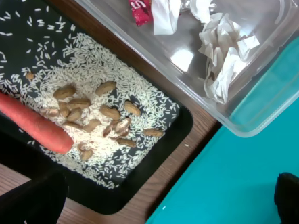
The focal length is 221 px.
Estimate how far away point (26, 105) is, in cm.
27.3
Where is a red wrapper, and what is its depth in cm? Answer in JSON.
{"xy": [140, 9], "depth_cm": 22.6}
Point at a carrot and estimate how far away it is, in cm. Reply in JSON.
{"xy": [22, 118], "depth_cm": 26.3}
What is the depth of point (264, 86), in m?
0.296
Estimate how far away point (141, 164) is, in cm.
31.9
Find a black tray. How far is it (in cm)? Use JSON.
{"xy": [178, 126], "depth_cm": 30.5}
